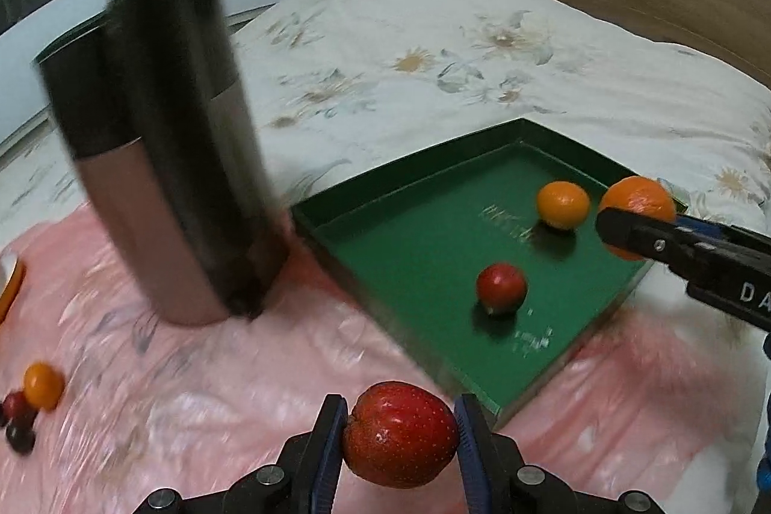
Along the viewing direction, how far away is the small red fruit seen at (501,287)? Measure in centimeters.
21.5 cm or so.
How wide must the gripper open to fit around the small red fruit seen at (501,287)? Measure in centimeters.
Probably around 3.2 cm.
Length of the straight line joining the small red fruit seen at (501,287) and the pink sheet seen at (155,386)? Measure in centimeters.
roughly 23.7 cm
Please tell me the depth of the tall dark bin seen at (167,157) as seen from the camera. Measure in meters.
Somewhere near 0.123 m.
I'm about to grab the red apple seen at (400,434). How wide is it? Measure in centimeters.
3.4 cm or so.
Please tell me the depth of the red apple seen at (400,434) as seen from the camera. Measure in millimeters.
97 mm.
